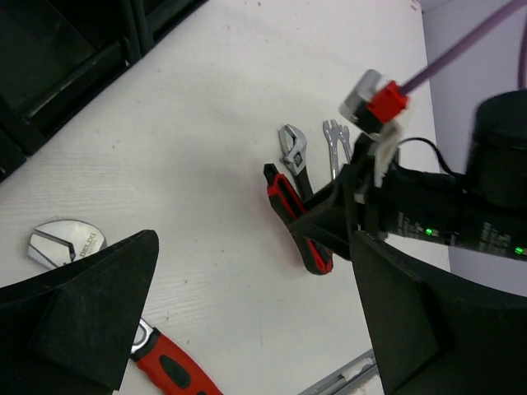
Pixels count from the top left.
Is my hand over to the left of the knife at (284, 196)?
A: Yes
B: No
Answer: A
In the picture, would the red wrench at (165, 362) be moved right or left to get to the knife at (284, 196)?
A: right
B: left
Answer: A
Would the gripper fingertips overshoot the knife at (284, 196) given a forward move of 0.07 m?
A: Yes
B: No
Answer: B
